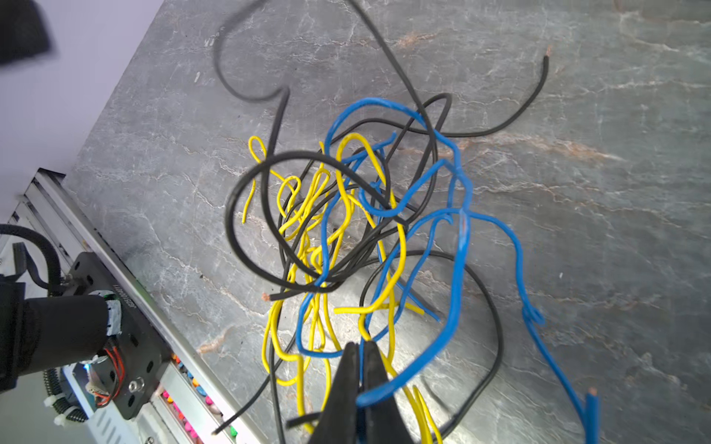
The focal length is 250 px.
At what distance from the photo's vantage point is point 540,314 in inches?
6.34

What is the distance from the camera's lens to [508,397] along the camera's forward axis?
0.158 meters

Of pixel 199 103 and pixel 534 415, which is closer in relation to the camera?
pixel 534 415

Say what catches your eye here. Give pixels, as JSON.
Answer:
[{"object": "blue cable", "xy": [457, 269]}]

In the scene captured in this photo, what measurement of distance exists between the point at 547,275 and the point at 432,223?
0.260 feet

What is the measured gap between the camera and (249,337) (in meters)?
0.225

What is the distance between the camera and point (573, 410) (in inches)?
5.79

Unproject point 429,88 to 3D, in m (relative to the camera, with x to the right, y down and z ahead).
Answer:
(0.060, -0.101, 0.216)

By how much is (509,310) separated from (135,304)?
36.6cm

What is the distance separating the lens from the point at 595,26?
184 mm

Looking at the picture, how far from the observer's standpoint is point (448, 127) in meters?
0.204

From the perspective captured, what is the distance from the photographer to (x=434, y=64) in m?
0.219

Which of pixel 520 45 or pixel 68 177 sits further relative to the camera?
pixel 68 177

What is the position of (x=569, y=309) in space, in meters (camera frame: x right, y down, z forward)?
(0.132, 0.057, 0.157)

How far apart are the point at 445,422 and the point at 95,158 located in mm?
530

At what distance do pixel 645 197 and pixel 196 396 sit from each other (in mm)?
382

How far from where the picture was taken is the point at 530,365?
0.157 meters

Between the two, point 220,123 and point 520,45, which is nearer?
point 520,45
